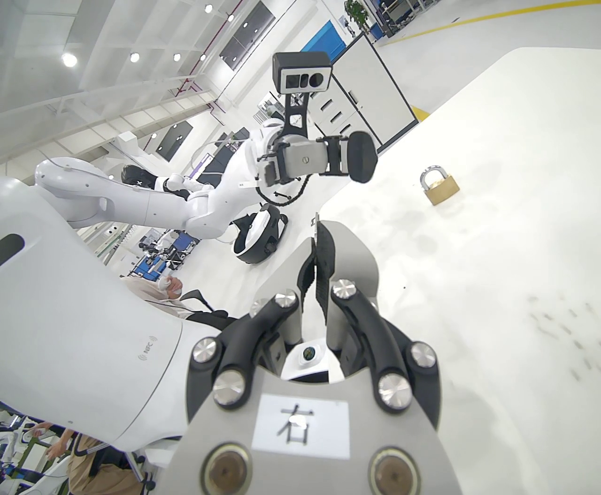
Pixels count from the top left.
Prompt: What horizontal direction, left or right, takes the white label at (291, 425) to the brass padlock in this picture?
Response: right

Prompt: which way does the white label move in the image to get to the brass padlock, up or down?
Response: up

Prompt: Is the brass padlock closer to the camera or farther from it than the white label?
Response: farther

